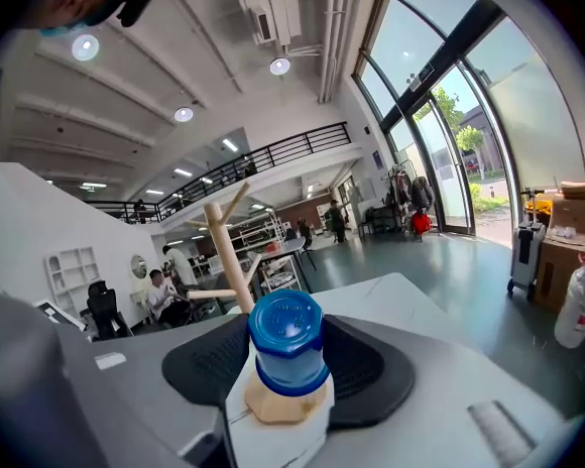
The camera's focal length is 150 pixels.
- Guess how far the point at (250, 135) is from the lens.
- It's roughly 4.627 metres from the lens.
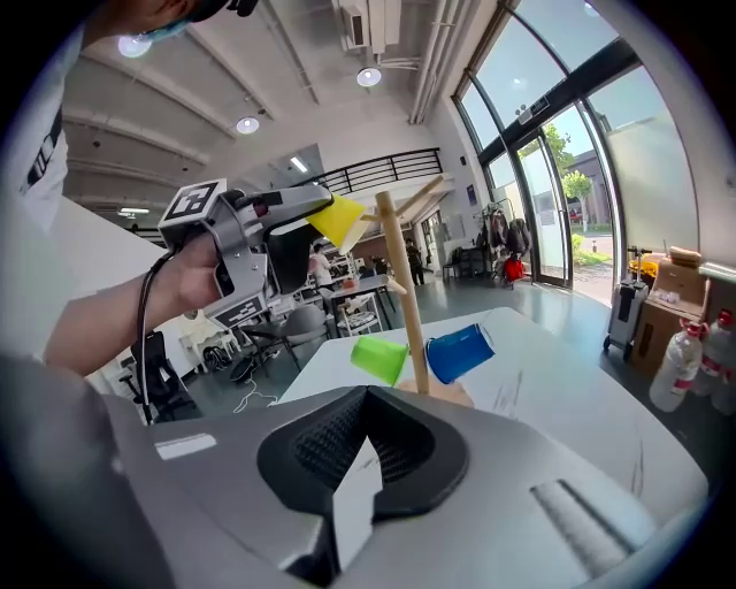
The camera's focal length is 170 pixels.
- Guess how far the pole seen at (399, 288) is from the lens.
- It's roughly 0.205 metres from the lens.
